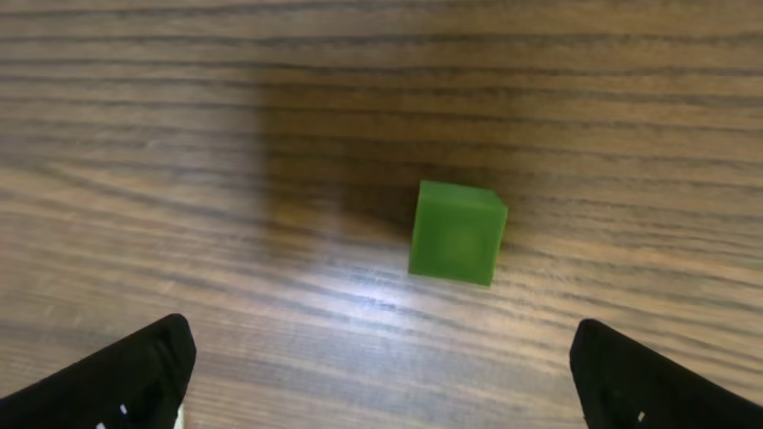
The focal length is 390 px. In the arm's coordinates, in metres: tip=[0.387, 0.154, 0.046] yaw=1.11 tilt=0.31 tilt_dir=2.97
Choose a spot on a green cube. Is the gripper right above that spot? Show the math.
Green cube: at (458, 232)
Where the gripper would land: (394, 273)
Offset right in the image: about 0.021 m
Offset up in the image: about 0.024 m
Image right, in the arm's axes = (cos(yaw), sin(yaw)) = (cos(1.11), sin(1.11)) = (0.445, 0.896)
Image up, in the arm's axes = (-sin(yaw), cos(yaw)) = (-0.896, 0.445)
Move = offset right * image right + offset up * image up = 0.021 * (0.445, 0.896) + 0.024 * (-0.896, 0.445) = (-0.012, 0.029) m
Target = tip + move = (0.387, 0.154) + (-0.012, 0.029) = (0.375, 0.183) m
Distance to move = sqrt((-0.012)^2 + 0.029^2) = 0.031 m
Lined up (within 0.02 m)? 0.031 >= 0.02, so no
